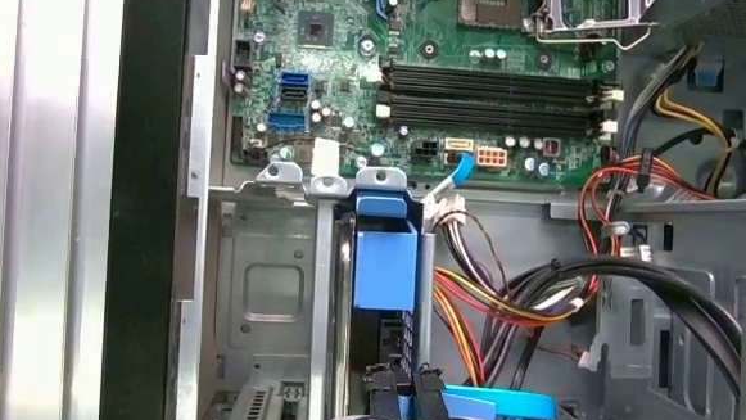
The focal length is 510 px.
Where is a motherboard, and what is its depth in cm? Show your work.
Pixel: (389, 5)
Endpoints: (237, 21), (607, 39)
Apparent size = √((607 − 237)² + (39 − 21)²) = 370 px
Actual size ≈ 22.8 cm
Depth = focal length × actual size / apparent size = 510 × 22.8 / 370 = 31.4 cm
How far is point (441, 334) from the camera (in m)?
0.33
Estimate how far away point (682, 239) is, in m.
0.26
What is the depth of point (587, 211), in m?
0.32
